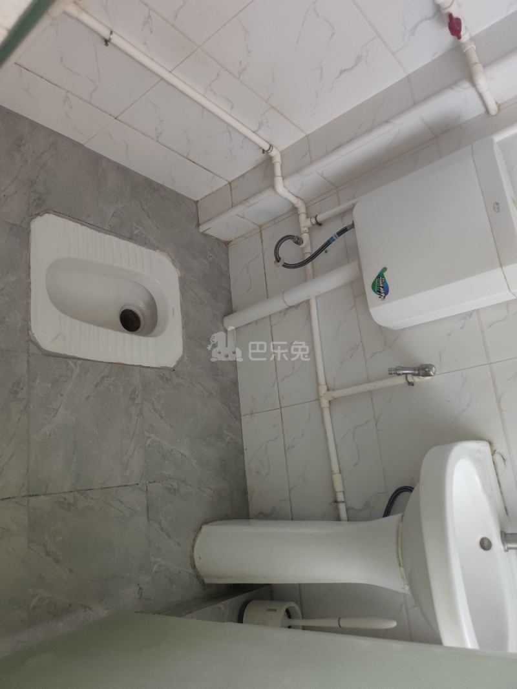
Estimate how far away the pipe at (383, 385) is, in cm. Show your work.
Edges: (324, 396), (428, 376)
Physical size ≈ 27.6 cm
Size in pixels = √((428 − 324)² + (396 − 376)²) = 106 px
Focal length ≈ 480 px
Depth = focal length × physical size ÷ size in pixels = 480 × 27.6 ÷ 106 = 125.0 cm
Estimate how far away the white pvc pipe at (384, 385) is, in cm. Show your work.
Edges: (325, 397), (431, 377)
Physical size ≈ 27.9 cm
Size in pixels = √((431 − 325)² + (397 − 377)²) = 108 px
Depth = focal length × physical size ÷ size in pixels = 480 × 27.9 ÷ 108 = 124.0 cm
